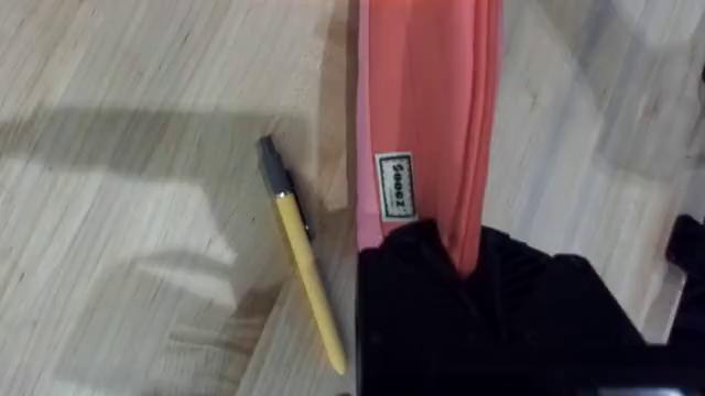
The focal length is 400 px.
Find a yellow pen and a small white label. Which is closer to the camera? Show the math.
Yellow pen: pixel (275, 171), depth ≈ 22.0 cm
Small white label: pixel (394, 175), depth ≈ 19.5 cm
Comparison: 19.5 < 22.0
Closer: small white label
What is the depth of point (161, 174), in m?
0.206
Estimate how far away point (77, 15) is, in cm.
19.0
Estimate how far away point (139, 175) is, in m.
0.202
